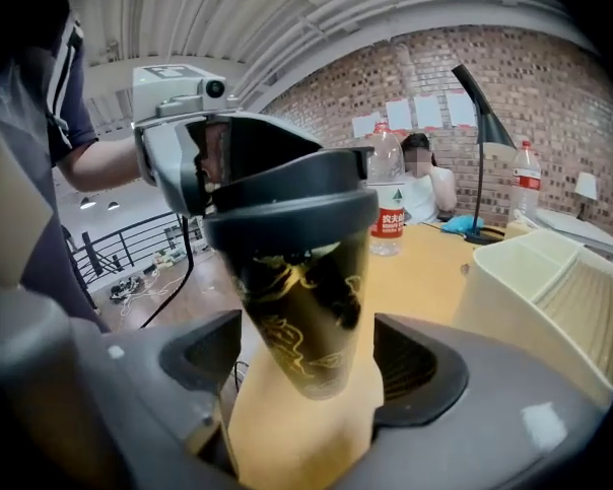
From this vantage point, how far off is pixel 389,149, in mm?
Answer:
273 millimeters
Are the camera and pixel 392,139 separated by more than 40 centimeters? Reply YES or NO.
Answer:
NO
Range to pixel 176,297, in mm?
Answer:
1451 millimeters
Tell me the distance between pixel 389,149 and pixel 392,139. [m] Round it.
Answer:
0.03 meters
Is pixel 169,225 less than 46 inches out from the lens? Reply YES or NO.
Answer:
NO
